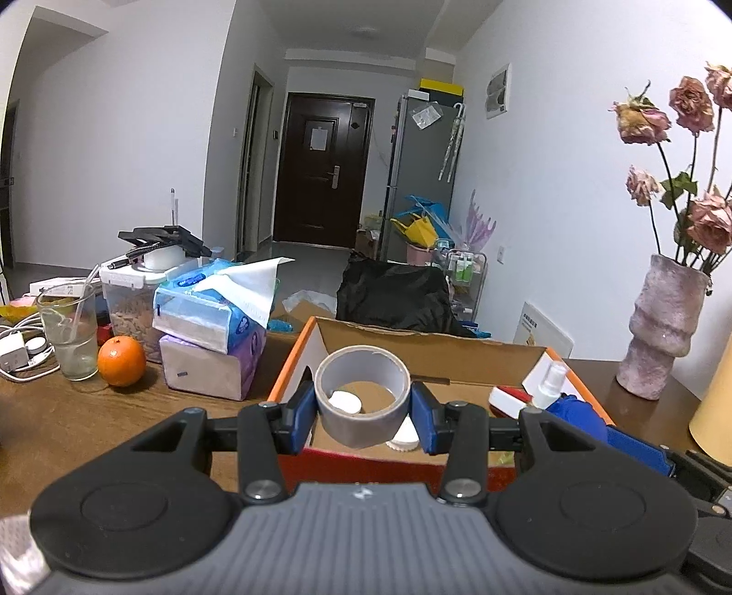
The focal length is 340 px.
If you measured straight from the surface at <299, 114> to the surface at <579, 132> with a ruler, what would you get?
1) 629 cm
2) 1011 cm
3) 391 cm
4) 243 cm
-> 3
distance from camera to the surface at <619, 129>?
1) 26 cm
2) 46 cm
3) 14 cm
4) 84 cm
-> 1
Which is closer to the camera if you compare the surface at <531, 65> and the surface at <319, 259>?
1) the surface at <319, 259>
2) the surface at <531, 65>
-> 2
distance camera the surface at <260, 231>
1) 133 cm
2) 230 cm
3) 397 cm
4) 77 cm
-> 3
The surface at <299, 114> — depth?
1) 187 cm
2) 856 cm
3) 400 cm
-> 3
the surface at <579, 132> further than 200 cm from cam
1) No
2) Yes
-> 1
